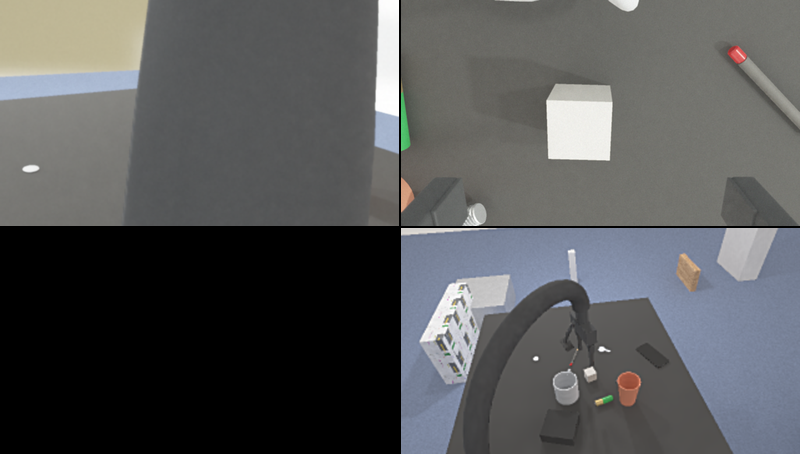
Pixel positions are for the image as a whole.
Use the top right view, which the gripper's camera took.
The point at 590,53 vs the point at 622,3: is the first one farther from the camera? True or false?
True.
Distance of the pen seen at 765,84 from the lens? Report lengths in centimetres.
20.5
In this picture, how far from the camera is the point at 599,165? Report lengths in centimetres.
23.5
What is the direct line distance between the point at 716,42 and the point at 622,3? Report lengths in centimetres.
10.3
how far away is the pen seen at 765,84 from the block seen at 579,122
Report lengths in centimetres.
13.2
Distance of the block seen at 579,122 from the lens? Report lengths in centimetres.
18.0
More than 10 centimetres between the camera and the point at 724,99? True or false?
True.
